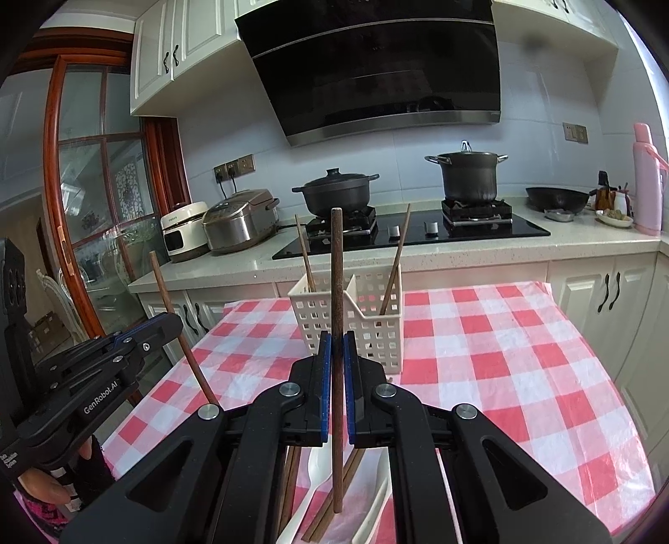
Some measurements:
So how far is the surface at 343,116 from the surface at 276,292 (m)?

0.716

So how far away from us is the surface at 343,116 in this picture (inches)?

34.1

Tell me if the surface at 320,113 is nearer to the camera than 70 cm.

No

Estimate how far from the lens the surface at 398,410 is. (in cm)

6.9

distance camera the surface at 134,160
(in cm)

102.2

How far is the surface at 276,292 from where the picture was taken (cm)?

70.6

